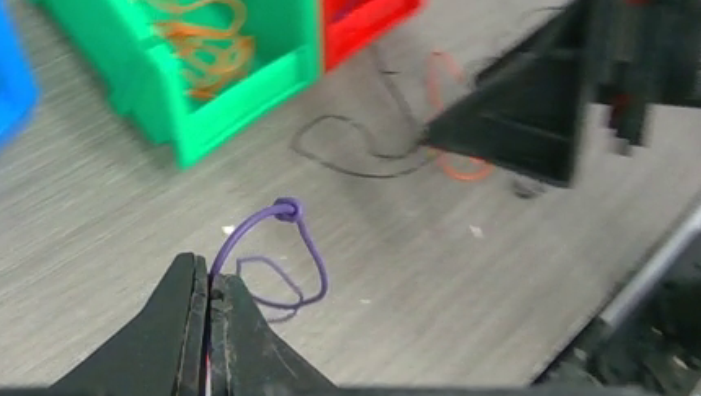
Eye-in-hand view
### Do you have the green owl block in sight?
no

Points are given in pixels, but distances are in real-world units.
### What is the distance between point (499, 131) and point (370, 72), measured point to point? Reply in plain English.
About 17 cm apart.

